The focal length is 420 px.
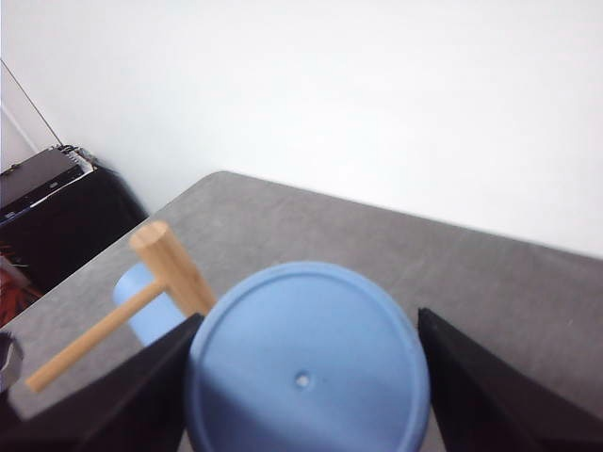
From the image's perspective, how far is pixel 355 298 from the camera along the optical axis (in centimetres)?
11.1

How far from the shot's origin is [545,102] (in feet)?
1.592

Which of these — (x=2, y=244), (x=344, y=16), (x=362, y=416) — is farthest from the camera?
(x=2, y=244)

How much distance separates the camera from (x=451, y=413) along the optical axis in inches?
3.91

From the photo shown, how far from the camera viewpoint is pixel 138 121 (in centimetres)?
127.7

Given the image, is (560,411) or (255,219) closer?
(560,411)

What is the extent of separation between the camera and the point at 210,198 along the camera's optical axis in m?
0.996

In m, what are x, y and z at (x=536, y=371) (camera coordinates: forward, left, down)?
(0.467, -0.247, 0.160)

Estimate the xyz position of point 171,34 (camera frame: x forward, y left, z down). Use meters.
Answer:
(0.887, 0.287, -0.394)

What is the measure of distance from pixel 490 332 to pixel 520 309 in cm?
5.1

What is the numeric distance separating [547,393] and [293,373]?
5.3cm

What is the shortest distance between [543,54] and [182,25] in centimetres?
66.6

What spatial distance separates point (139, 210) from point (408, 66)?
1.488 metres

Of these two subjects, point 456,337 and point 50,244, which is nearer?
point 456,337

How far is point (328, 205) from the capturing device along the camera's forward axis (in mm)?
829

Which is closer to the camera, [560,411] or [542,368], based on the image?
[560,411]

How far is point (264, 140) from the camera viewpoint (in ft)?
2.956

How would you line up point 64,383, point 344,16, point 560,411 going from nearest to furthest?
1. point 560,411
2. point 344,16
3. point 64,383

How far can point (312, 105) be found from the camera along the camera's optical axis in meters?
0.741

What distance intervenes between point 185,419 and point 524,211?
1.921 ft

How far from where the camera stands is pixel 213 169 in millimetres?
1135

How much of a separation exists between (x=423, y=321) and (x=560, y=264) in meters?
0.535

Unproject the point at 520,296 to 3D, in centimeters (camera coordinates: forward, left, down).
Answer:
(54.5, -26.8, 9.1)
